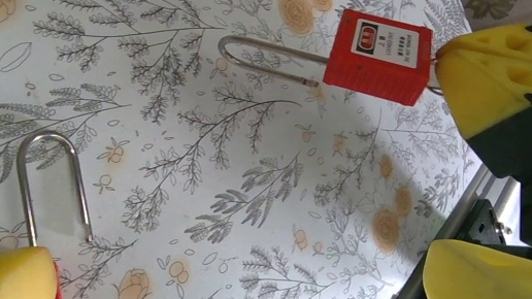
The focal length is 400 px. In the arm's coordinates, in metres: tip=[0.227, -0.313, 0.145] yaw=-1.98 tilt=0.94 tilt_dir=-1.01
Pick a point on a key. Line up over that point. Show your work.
Key: pixel (433, 75)
Spot straight below the gripper: (73, 248)
Gap right in the image ≈ 0.127 m
Gap up in the image ≈ 0.079 m
Image right, in the arm's axes = (cos(yaw), sin(yaw)) = (cos(-1.98), sin(-1.98)) = (-0.398, -0.917)
Image up, in the arm's axes = (-sin(yaw), cos(yaw)) = (0.917, -0.398)
Move = gap right × image right + gap up × image up = 0.127 × (-0.398, -0.917) + 0.079 × (0.917, -0.398) = (0.022, -0.148) m
New position = tip + move = (0.227, -0.313) + (0.022, -0.148) = (0.249, -0.461) m
Distance to move = √(0.022² + (-0.148)²) = 0.150 m
Lined up before moving (within 0.02 m)? 0.150 ≥ 0.02, so no
